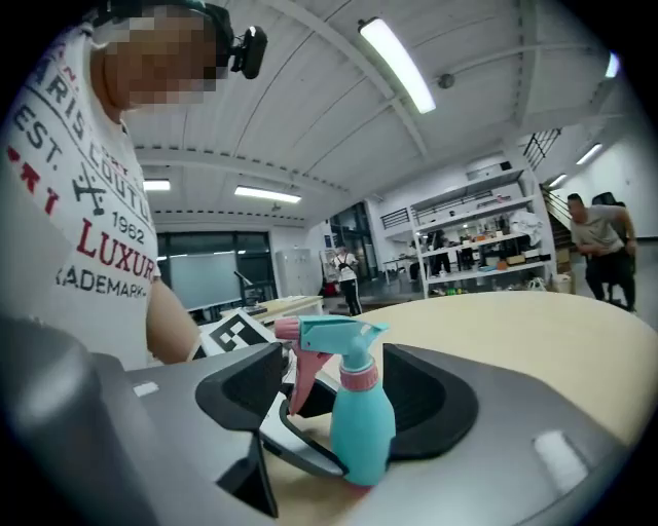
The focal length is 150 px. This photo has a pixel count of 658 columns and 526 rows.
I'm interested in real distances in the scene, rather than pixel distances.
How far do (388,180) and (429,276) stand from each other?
2.087 metres

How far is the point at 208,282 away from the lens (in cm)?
320.2

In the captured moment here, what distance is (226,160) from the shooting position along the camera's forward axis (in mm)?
1700

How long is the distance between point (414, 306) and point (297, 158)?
2.608m

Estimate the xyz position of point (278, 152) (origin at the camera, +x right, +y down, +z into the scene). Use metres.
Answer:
(-0.761, -1.694, 1.947)

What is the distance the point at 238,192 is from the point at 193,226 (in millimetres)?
1941

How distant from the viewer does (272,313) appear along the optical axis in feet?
4.518

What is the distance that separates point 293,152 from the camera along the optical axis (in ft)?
6.624

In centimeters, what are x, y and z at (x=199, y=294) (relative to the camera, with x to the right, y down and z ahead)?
(-306.9, 67.2, 303.2)

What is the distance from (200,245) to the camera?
3168 millimetres

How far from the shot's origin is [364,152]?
2.254 metres

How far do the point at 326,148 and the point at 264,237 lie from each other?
121.89 inches

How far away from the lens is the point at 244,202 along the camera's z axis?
10.055ft

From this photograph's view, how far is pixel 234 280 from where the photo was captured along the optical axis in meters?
3.648

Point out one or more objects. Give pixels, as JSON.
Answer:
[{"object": "bottle", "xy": [364, 422]}]

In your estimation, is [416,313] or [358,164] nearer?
[416,313]

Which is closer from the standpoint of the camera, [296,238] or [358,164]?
[358,164]

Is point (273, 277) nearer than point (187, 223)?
No
